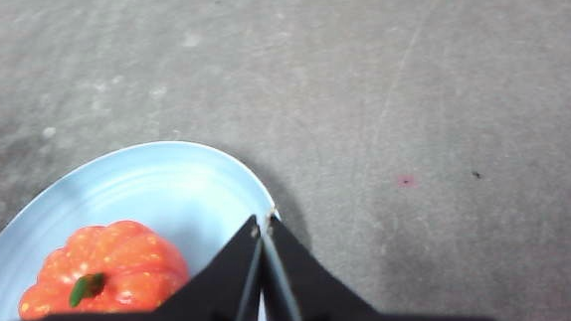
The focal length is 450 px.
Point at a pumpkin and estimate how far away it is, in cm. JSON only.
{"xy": [110, 275], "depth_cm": 20.5}
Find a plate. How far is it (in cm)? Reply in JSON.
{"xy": [191, 186], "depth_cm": 29.3}
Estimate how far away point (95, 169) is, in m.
0.306
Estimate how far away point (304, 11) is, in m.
0.386
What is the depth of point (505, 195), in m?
0.236
